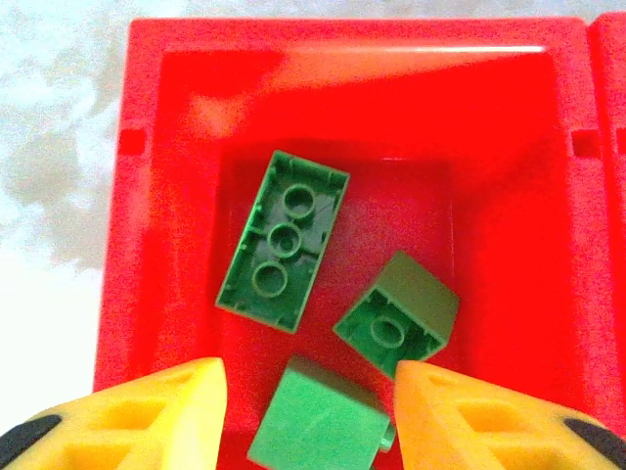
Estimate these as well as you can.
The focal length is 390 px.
To place a cup beside the small green brick at 400,313 on the side away from the long green brick at 285,240, should it go right or left of the small green brick at 400,313 in the image?
right
If the arm must stay on the far side of the small green brick at 400,313 from the long green brick at 285,240, which side of the small green brick at 400,313 should it be on, right or left?
right
